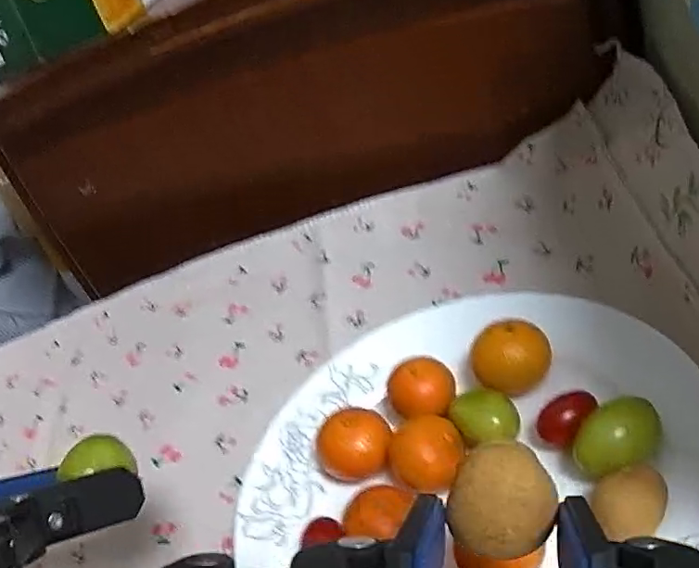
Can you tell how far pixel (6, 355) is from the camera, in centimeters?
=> 49.3 centimeters
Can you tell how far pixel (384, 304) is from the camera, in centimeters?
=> 37.6 centimeters
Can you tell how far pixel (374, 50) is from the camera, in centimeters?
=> 39.9 centimeters
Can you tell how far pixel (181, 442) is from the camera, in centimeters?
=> 35.7 centimeters
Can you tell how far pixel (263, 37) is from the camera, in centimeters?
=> 40.1 centimeters
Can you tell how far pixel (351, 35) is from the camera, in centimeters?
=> 39.4 centimeters
